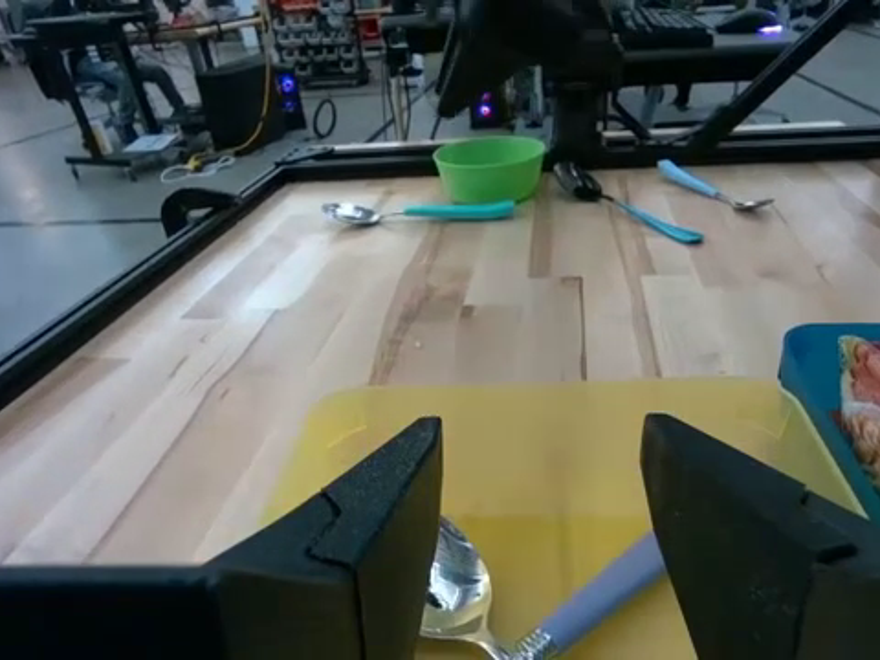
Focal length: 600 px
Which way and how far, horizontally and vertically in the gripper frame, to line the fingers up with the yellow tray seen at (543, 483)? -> right 0.6 inches and down 4.0 inches
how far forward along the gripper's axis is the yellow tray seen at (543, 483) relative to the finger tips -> about 5.4 inches
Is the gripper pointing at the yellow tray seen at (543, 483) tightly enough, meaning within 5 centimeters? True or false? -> false
